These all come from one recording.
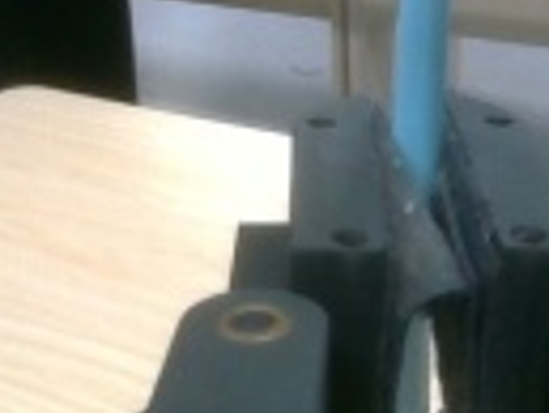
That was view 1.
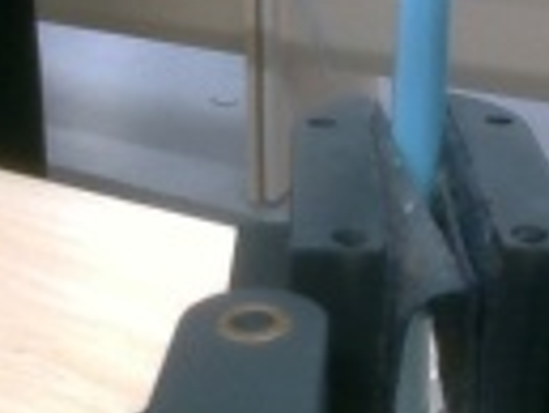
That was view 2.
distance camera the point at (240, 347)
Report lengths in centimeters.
6.9
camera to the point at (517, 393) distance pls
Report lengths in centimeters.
8.0
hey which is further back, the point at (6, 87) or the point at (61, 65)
point at (61, 65)
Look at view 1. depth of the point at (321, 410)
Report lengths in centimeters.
6.5
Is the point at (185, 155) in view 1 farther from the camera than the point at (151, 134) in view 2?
No.
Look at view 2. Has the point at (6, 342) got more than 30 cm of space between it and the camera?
Yes.
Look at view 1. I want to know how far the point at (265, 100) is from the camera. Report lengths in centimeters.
230.1
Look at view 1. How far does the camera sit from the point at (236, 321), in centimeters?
7.5
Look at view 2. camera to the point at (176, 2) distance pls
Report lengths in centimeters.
179.6
